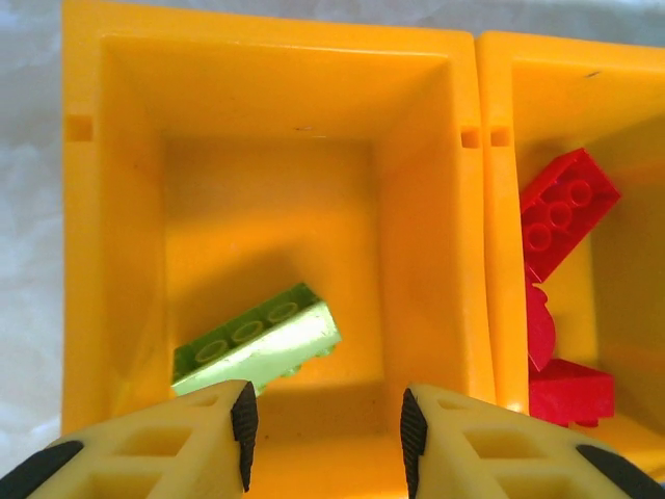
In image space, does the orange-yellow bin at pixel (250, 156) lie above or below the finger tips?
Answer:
The orange-yellow bin at pixel (250, 156) appears above the finger tips in the photo.
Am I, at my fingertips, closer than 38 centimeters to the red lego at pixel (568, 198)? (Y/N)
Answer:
Y.
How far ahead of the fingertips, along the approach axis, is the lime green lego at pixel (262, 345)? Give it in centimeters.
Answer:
Approximately 4.5 centimeters.
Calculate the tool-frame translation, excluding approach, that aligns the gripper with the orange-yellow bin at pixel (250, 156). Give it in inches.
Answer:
It's 1.4 inches to the left and 1.1 inches up in the gripper's frame.
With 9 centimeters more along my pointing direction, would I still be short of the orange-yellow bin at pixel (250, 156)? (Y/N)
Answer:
Y.
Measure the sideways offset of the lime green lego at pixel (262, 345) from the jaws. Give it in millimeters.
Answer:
Maybe 23 millimeters to the left.
